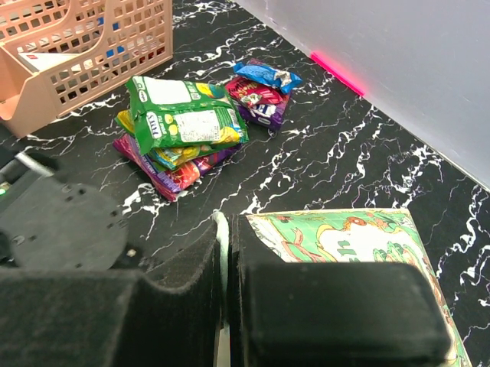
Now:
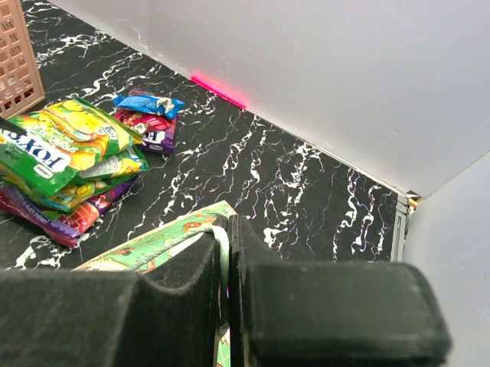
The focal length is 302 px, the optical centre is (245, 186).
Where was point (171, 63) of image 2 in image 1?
[292, 38]
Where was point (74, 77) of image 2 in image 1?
[200, 41]
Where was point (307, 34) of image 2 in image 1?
[466, 14]
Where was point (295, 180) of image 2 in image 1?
[406, 184]
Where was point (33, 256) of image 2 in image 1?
[138, 200]
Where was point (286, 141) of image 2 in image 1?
[403, 140]
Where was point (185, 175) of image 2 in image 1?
[287, 154]
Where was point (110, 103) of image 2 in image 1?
[228, 70]
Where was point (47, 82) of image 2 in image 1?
[176, 43]
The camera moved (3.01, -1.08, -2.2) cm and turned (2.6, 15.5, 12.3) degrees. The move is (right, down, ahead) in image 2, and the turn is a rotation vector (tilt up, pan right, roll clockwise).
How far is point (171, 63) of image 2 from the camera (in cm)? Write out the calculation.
In image 1: (292, 38)
Lens distortion: small
Corrected for the turn = (292, 38) rotated by (-2.6, -15.5, -12.3) degrees = (179, 56)
Parallax in x = 179 - 171 = 8 px, too small to triangulate
Depth ≈ 75.2 cm
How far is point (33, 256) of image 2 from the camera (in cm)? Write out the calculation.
In image 1: (138, 200)
Lens distortion: small
Corrected for the turn = (138, 200) rotated by (-2.6, -15.5, -12.3) degrees = (42, 253)
Parallax in x = 42 - 33 = 9 px, too small to triangulate
Depth ≈ 40.5 cm
